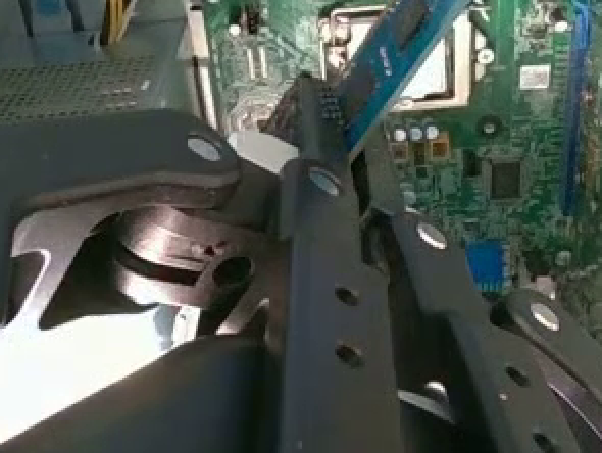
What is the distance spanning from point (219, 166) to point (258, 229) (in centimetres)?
1.2

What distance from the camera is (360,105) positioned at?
15.7cm

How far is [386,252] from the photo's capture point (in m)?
0.127

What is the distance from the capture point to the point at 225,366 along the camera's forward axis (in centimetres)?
8.8

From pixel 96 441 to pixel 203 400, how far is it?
1.3 centimetres

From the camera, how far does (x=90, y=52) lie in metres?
0.338

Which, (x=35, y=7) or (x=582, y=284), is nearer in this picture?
(x=35, y=7)

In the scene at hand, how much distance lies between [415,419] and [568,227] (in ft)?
1.086

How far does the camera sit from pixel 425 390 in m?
0.104

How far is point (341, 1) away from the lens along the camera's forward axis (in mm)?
344

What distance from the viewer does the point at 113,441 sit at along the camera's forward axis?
73 millimetres

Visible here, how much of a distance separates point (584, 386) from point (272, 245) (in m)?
0.047

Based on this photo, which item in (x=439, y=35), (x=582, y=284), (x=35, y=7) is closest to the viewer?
(x=439, y=35)

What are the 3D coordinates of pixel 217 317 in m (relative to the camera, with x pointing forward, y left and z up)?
(0.120, 0.012, -0.013)

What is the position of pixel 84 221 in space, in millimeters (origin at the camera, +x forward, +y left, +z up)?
(99, 27, 1)

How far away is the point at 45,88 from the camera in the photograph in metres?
0.310

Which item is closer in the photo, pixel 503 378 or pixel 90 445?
pixel 90 445

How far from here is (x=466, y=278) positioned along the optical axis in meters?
0.125

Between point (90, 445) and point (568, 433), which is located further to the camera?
point (568, 433)

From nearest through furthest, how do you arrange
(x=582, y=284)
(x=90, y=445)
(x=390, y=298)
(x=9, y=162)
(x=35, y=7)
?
(x=90, y=445) → (x=9, y=162) → (x=390, y=298) → (x=35, y=7) → (x=582, y=284)

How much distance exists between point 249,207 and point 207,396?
48 millimetres

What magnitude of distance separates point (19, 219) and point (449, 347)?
54 millimetres

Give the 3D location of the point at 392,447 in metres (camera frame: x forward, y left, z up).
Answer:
(0.078, -0.009, -0.021)
